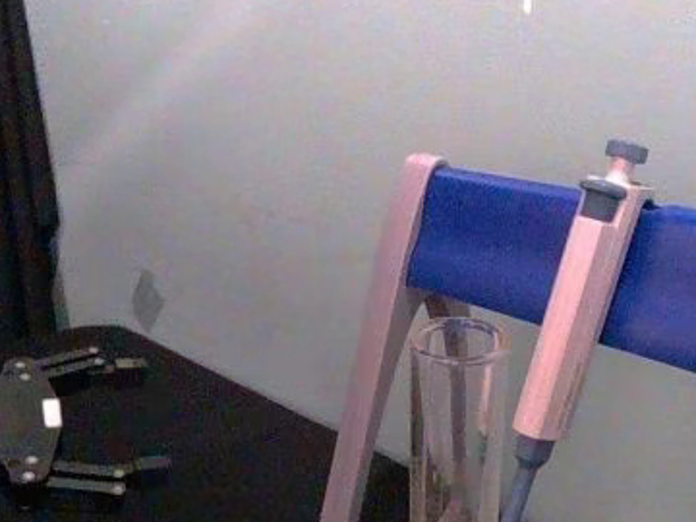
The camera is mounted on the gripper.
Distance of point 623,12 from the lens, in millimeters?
Around 439mm.
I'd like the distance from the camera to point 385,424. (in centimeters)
Around 64.3cm.
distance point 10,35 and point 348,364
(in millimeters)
Around 621mm.
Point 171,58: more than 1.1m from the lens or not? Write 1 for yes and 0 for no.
0
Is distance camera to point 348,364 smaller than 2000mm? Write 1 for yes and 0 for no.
1
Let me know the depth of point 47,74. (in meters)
Around 0.978m.
